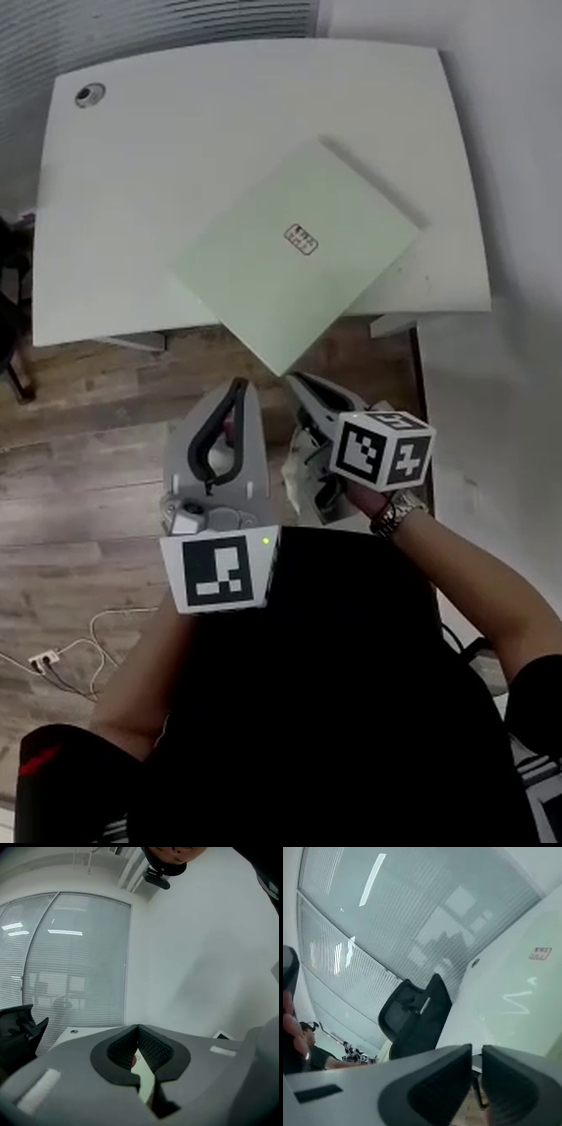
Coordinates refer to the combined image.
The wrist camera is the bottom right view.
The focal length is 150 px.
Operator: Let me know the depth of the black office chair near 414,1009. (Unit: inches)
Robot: 27.2in, roughly.
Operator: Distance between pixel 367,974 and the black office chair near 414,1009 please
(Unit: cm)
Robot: Just about 89.4cm.
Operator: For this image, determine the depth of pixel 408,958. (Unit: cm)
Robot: The camera is 108.9cm from pixel 408,958.
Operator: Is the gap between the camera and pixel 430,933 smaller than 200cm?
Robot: Yes.
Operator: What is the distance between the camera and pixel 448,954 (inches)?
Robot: About 36.5in.
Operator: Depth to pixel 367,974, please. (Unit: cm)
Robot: The camera is 142.1cm from pixel 367,974.
